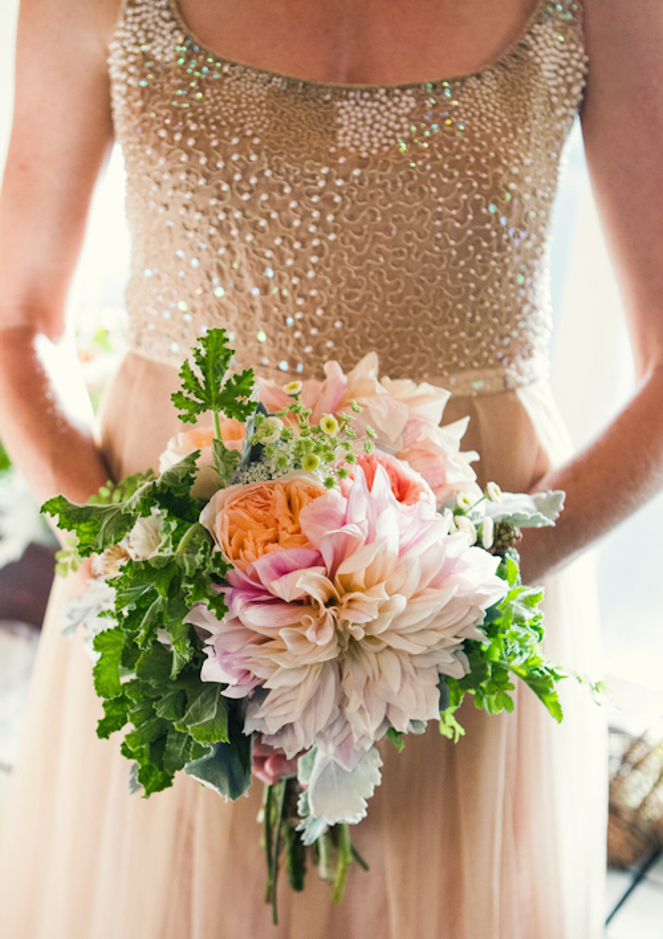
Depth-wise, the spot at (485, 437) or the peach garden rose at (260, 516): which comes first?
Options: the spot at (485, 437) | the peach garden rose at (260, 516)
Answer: the peach garden rose at (260, 516)
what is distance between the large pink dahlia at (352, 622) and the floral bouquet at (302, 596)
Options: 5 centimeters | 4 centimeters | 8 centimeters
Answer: 4 centimeters
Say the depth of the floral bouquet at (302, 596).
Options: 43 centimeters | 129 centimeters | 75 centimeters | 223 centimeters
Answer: 75 centimeters
